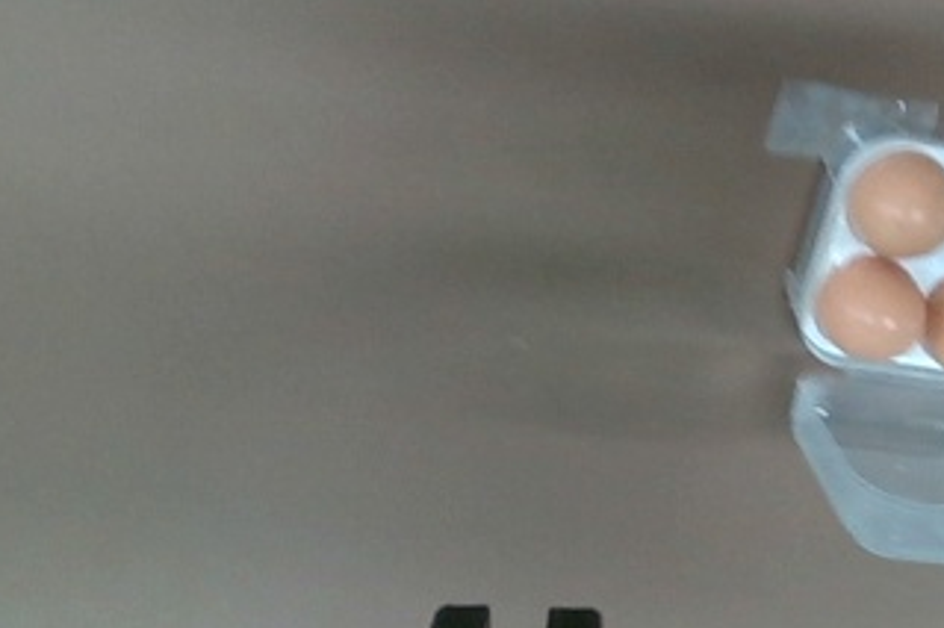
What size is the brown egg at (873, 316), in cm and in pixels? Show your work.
Real span ≈ 4.2 cm
Edges: (841, 267), (898, 353)
Apparent span = √((898 - 841)² + (353 - 267)²) = 103 px
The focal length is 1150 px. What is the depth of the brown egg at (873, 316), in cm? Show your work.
Depth = focal length × real span / apparent span = 1150 × 4.2 / 103 = 46.9 cm
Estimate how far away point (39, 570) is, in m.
0.523
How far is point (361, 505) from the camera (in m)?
0.525
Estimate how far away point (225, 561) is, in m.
0.530
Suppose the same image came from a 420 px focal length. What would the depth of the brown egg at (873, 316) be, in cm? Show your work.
Depth = focal length × real span / apparent span = 420 × 4.2 / 103 = 17.1 cm
